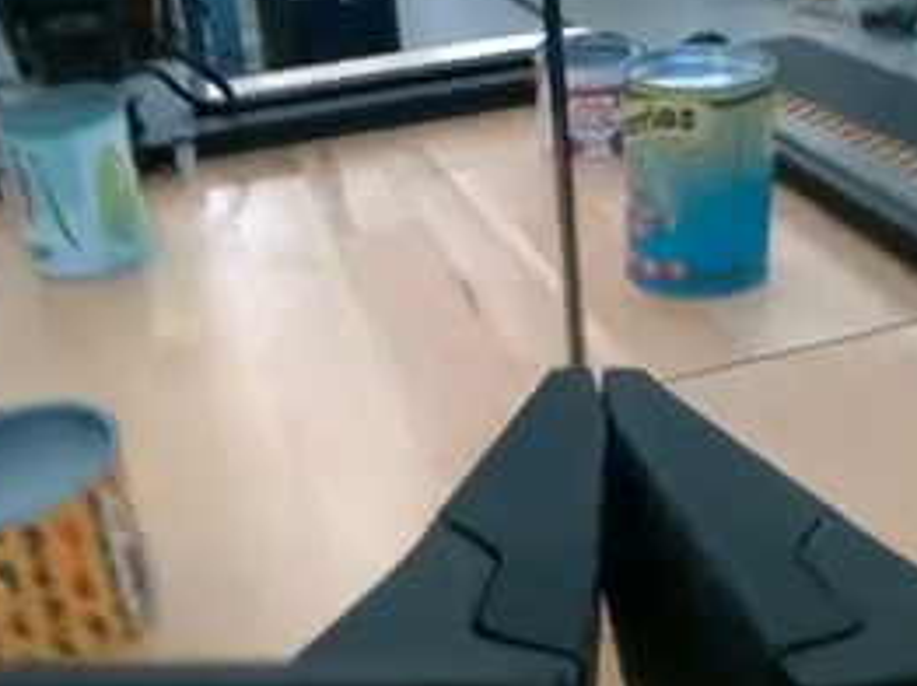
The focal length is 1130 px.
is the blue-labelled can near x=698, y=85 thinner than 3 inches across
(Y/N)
Y
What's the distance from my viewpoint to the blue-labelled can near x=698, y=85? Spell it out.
nineteen inches
